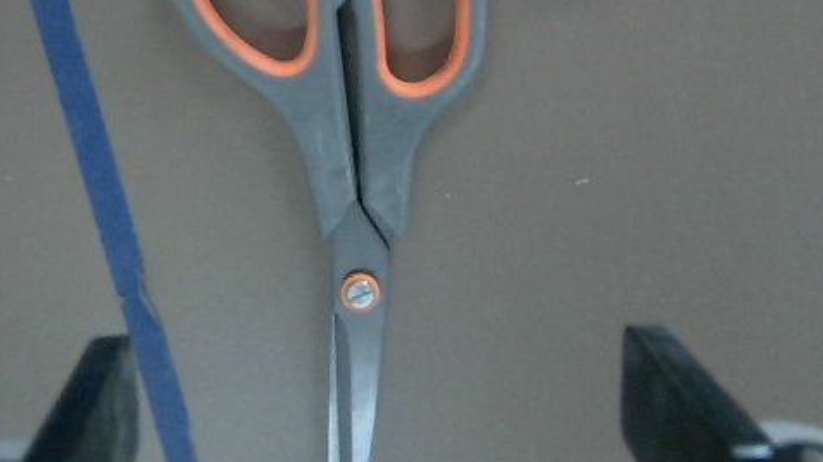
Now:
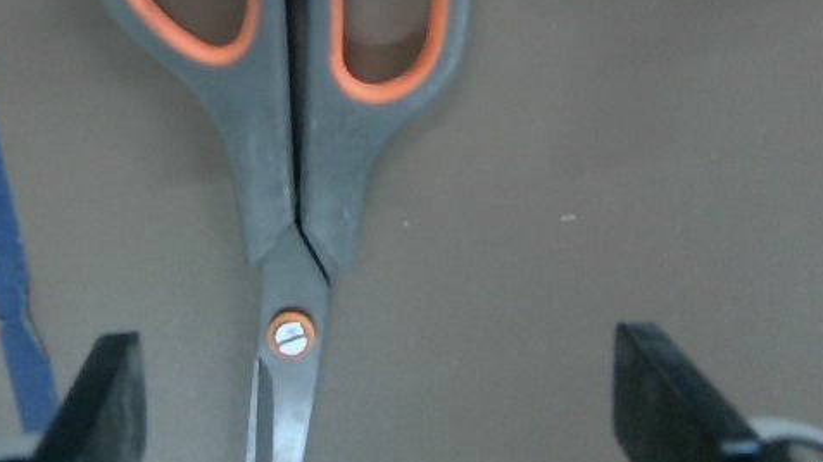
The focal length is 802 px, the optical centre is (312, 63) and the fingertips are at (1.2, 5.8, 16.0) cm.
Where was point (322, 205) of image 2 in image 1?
[378, 184]
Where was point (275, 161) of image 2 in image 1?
[338, 150]
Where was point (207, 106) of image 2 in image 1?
[280, 109]
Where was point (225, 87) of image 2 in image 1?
[294, 92]
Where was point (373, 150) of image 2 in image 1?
[417, 136]
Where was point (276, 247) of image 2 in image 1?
[344, 221]
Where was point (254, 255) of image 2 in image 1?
[326, 229]
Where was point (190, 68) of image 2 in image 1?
[265, 80]
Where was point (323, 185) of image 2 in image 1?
[378, 167]
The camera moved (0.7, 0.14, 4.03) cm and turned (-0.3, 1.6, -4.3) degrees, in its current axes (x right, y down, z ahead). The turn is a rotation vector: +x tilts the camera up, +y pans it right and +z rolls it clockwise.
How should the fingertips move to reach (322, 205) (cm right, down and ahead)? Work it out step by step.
In image 1: (378, 184)
Lens distortion: small
Without the rotation = (378, 184) rotated by (0.3, -1.6, 4.3) degrees = (346, 183)
Parallax in x = 346 - 322 = 24 px
Pixels from centre = 346 - 312 = 34 px
Depth = (focal length * move right - pixels from centre * move ahead) / parallax = (802 * 0.7 - 34 * 4.03) / 24 = (561.4 - 137.02) / 24 = 424.38 / 24 = 17.7 cm
Right of the camera = (x - centre x) * depth / focal length = (322 - 312) * 17.7 / 802 = 0.2 cm
Down from the camera = (y - centre y) * depth / focal length = (205 - 63) * 17.7 / 802 = 3.1 cm
Offset = (right, down, depth) - fingertips = (0.2, 3.1, 17.7) - (1.2, 5.8, 16.0) = (-1.0, -2.7, 1.7) cm
Between the fingers? no
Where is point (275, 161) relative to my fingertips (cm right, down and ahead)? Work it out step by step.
In image 1: (338, 150)
Lens distortion: small
Without the rotation = (338, 150) rotated by (0.3, -1.6, 4.3) degrees = (309, 147)
Parallax in x = 309 - 275 = 34 px
Pixels from centre = 309 - 312 = -3 px
Depth = (focal length * move right - pixels from centre * move ahead) / parallax = (802 * 0.7 - (-3) * 4.03) / 34 = (561.4 - (-12.09)) / 34 = 573.49 / 34 = 16.9 cm
Right of the camera = (x - centre x) * depth / focal length = (275 - 312) * 16.9 / 802 = -0.8 cm
Down from the camera = (y - centre y) * depth / focal length = (161 - 63) * 16.9 / 802 = 2.1 cm
Offset = (right, down, depth) - fingertips = (-0.8, 2.1, 16.9) - (1.2, 5.8, 16.0) = (-2.0, -3.7, 0.9) cm
Between the fingers? no
